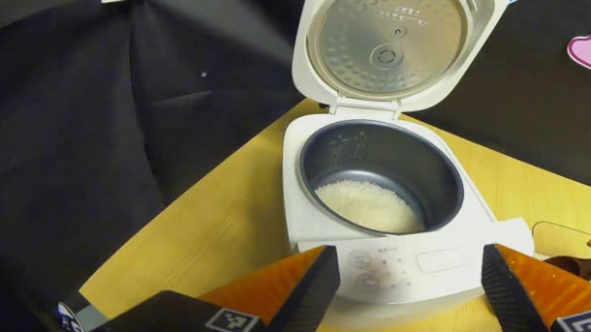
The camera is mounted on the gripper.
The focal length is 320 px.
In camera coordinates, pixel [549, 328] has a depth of 5.8 centimeters.
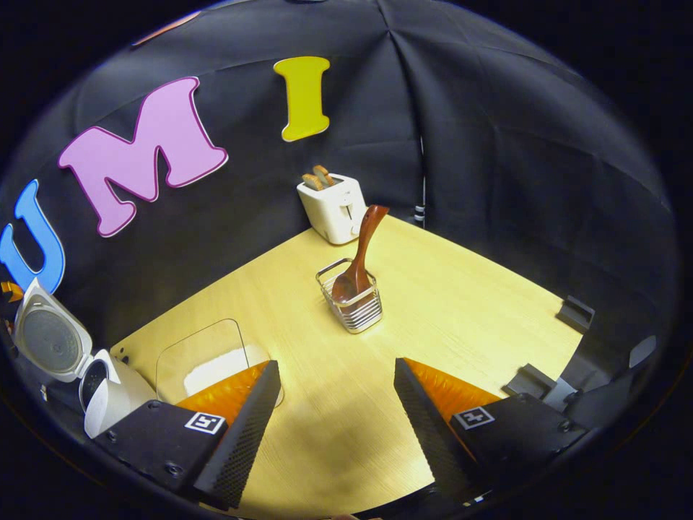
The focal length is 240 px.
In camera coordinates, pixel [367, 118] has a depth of 57.5 centimeters.
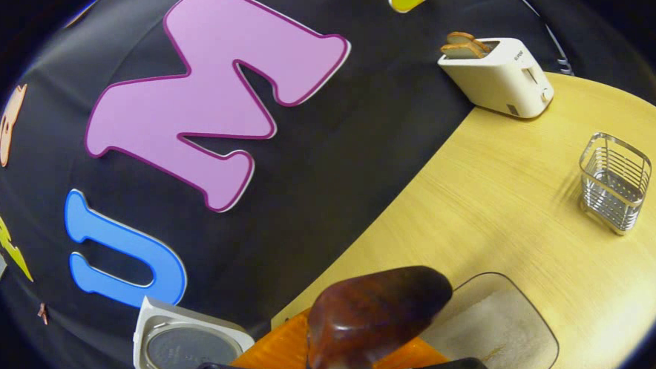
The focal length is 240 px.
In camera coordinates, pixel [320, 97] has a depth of 34.6 centimeters.
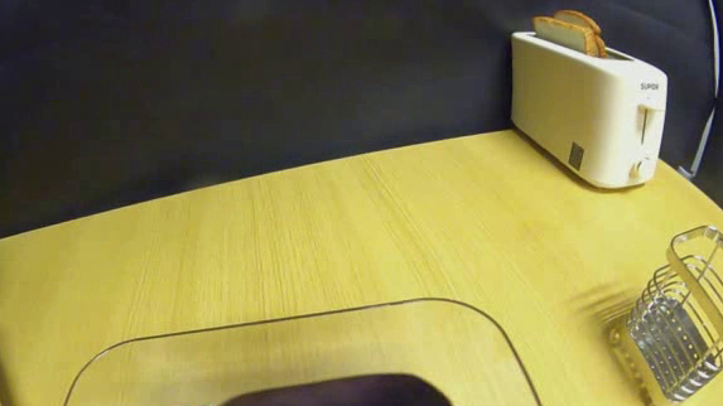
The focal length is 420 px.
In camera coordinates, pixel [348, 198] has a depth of 45.0 centimeters.
